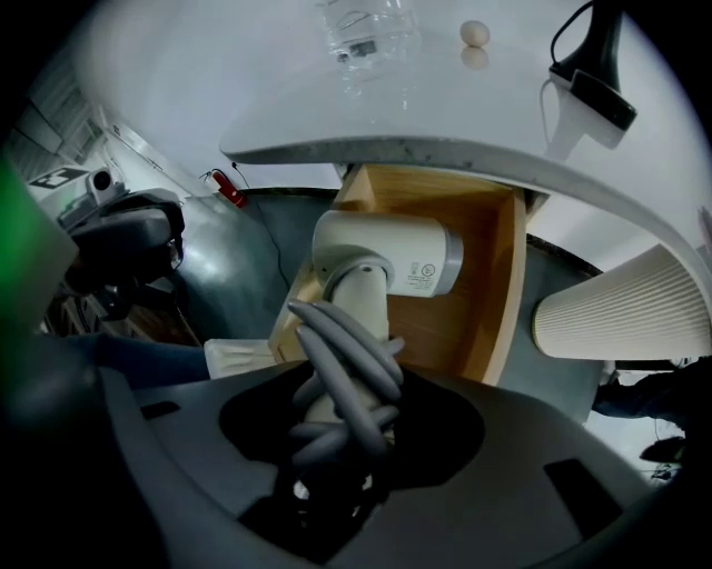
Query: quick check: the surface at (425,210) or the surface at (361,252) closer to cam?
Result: the surface at (361,252)
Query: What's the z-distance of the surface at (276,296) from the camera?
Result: 102.8 centimeters
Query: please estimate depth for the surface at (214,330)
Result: 114.1 centimeters
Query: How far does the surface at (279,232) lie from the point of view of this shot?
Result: 116.4 centimeters
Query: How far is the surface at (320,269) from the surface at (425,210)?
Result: 21.7 centimeters
